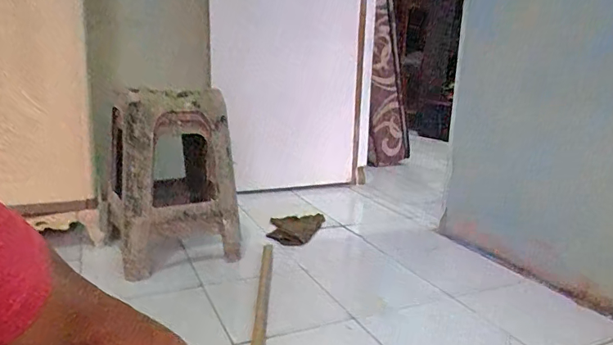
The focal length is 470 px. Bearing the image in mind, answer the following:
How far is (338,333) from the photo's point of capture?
1087 millimetres

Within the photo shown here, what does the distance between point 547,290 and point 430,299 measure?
0.322 meters

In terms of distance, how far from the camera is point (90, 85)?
4.794ft

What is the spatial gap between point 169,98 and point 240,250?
1.677 feet

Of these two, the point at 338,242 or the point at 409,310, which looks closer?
the point at 409,310

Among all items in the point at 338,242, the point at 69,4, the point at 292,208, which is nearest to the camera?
the point at 69,4

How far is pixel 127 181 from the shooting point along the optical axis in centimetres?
130.4

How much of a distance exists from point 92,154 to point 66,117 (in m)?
0.141

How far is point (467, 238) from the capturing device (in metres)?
1.892

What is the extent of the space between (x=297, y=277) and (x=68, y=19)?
103.5cm

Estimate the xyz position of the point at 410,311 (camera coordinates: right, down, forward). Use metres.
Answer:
(0.298, 0.399, 1.339)

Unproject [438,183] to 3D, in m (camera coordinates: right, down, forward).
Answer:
(0.730, 0.059, 2.593)

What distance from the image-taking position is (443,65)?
256.8 cm

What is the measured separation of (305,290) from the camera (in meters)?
1.337

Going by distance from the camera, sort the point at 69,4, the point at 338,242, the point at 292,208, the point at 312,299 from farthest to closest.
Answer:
the point at 292,208 → the point at 338,242 → the point at 69,4 → the point at 312,299

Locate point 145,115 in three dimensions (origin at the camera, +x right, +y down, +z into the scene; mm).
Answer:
(-456, -162, 1328)

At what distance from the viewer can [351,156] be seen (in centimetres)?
276.7

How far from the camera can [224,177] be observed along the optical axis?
4.832 ft

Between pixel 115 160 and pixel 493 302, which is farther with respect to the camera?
pixel 115 160

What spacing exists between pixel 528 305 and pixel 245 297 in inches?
30.68

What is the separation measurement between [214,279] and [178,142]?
0.446 meters

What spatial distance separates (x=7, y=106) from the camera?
1464mm

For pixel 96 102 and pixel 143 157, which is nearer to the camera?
pixel 143 157
